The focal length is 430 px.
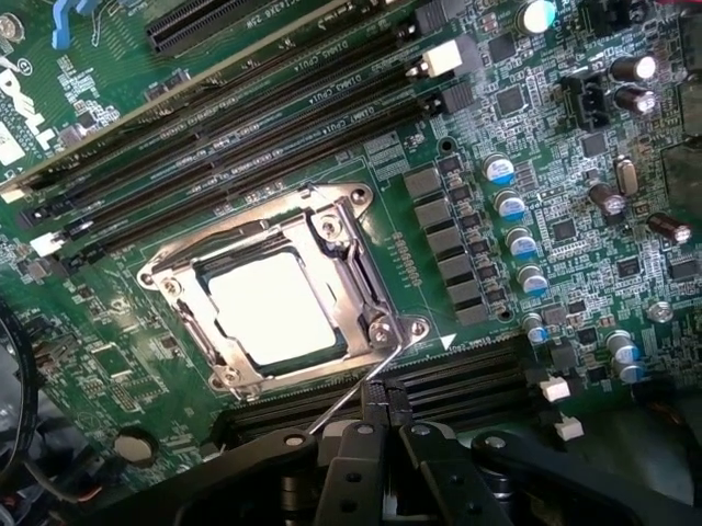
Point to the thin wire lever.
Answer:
(353, 391)

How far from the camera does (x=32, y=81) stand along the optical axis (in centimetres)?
14.5

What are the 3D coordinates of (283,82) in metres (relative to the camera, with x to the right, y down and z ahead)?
(-0.021, -0.057, 0.132)

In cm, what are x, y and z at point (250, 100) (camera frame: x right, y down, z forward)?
(-3.2, -5.3, 13.6)

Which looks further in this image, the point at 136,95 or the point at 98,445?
the point at 98,445

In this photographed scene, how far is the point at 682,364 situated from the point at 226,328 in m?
0.173

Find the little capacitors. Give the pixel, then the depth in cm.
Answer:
(517, 240), 13.7 cm

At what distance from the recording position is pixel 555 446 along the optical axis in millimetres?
174

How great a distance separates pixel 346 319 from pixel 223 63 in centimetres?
9.3

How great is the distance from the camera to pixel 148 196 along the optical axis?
155mm

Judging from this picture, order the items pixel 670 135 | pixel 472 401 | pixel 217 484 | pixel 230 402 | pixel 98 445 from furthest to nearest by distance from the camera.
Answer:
1. pixel 98 445
2. pixel 230 402
3. pixel 472 401
4. pixel 670 135
5. pixel 217 484

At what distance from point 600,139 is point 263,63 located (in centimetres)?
10.4

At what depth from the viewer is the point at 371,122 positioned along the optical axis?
0.431 feet

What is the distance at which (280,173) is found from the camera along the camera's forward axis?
14.5cm

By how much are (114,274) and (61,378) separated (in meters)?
0.076

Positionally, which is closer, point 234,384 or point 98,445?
point 234,384

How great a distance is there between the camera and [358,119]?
0.444ft

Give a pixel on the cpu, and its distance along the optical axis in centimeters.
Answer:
[268, 309], 16.3 centimeters

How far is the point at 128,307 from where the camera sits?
0.183 metres

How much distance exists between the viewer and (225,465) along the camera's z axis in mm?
88
